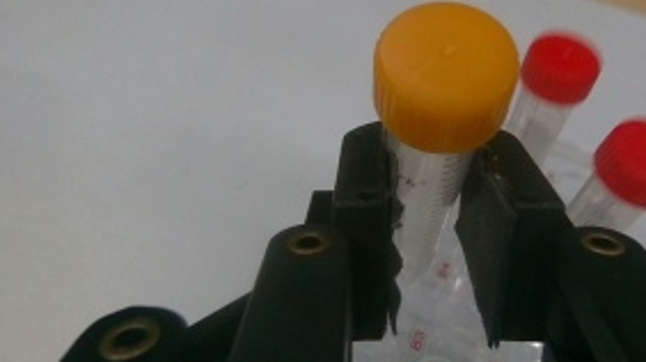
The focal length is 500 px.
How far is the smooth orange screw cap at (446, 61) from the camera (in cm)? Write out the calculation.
True size ≈ 2.0 cm
Edges: (446, 3), (446, 152)
Size in the image = 152 - 3 = 149 px
Depth = focal length * true size / size in the image = 500 * 2.0 / 149 = 6.7 cm
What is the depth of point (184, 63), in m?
0.302
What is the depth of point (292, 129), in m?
0.277
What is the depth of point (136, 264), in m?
0.227
